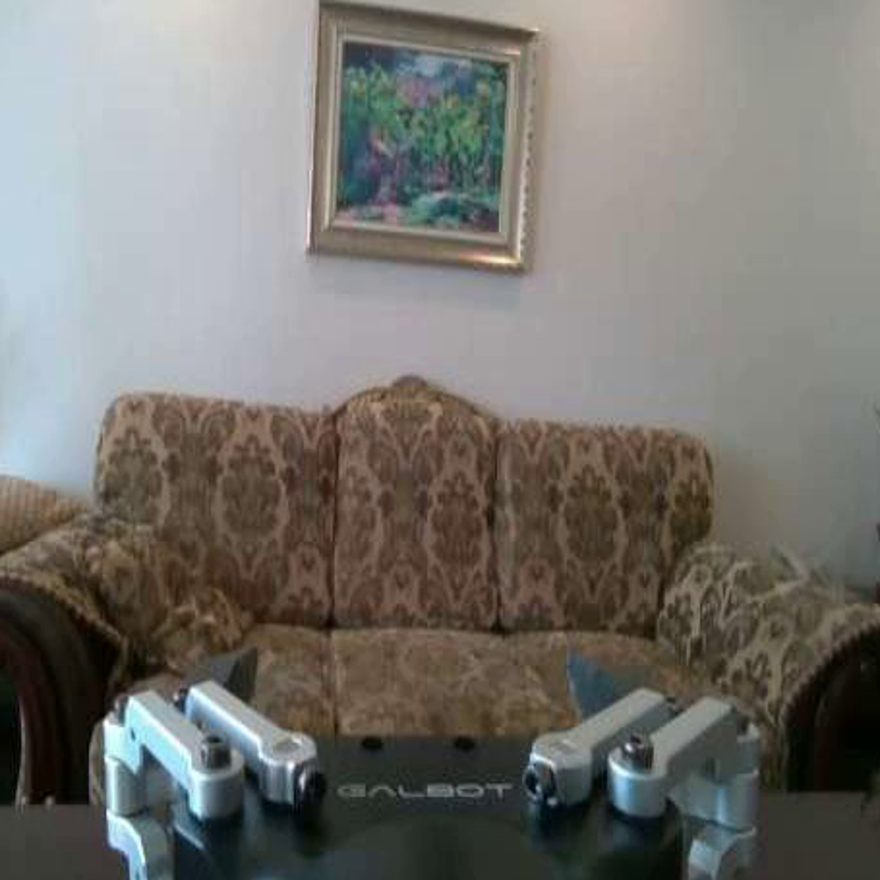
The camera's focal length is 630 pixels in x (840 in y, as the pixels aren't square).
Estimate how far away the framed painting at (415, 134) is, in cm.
228.4
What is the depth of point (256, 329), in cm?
224.5
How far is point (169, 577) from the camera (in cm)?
162.4
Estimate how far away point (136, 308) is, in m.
2.19
